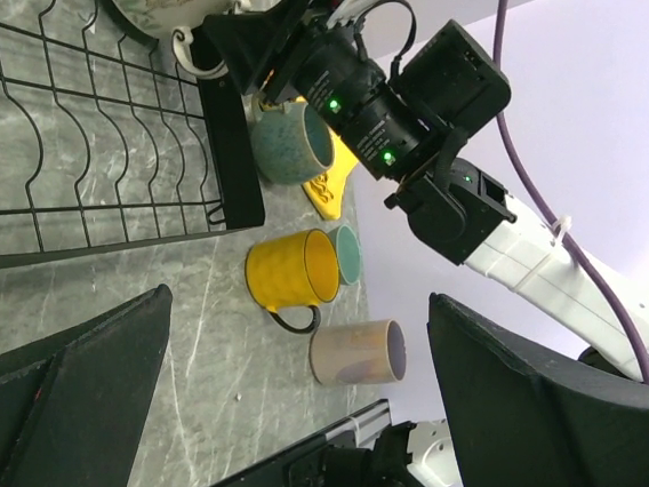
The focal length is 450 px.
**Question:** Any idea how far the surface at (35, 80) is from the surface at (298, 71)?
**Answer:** Approx. 19.9 cm.

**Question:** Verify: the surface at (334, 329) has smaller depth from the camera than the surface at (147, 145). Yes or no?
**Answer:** No.

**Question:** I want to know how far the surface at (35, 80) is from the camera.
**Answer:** Approx. 33.2 cm.

